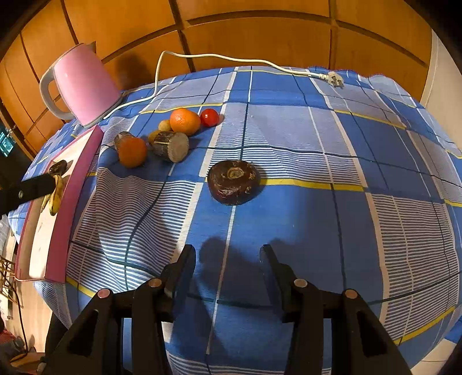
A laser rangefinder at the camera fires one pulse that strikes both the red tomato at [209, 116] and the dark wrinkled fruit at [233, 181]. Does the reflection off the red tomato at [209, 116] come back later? yes
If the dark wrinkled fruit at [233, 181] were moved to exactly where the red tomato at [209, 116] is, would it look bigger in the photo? no
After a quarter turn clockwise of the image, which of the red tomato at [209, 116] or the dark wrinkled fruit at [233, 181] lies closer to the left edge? the dark wrinkled fruit
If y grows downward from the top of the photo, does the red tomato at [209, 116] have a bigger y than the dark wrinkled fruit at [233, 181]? no
